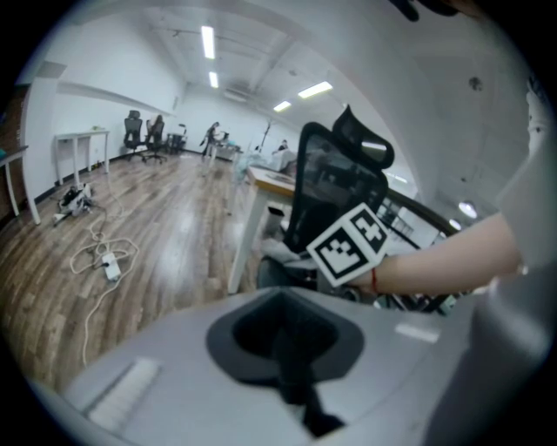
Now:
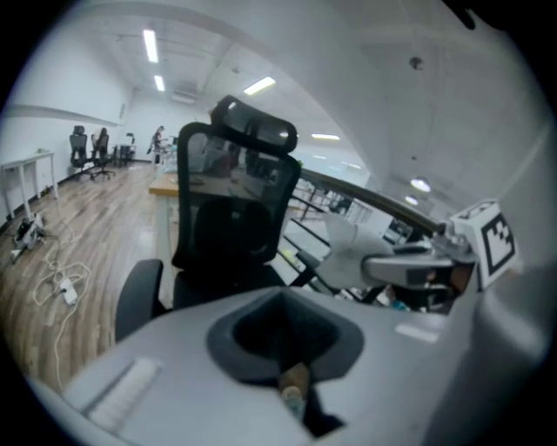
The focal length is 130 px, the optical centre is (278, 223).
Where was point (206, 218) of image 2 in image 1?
[312, 221]
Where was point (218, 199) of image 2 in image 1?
[325, 204]
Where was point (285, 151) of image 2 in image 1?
[381, 167]
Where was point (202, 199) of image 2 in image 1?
[313, 201]
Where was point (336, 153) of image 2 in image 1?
hidden
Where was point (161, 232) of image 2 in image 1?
[250, 226]
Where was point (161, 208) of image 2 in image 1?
[259, 202]
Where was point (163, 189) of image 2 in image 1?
[269, 183]
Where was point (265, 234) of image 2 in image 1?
hidden
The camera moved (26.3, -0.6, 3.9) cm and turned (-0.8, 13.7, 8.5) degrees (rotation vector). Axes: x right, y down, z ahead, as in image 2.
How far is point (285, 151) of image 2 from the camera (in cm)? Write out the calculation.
Match in image 1: (381, 167)
Lens distortion: too large to triangulate
Estimated depth: about 53.0 cm
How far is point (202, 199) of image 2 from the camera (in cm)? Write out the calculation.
Match in image 1: (313, 201)
Lens distortion: too large to triangulate
Estimated depth: about 41.2 cm
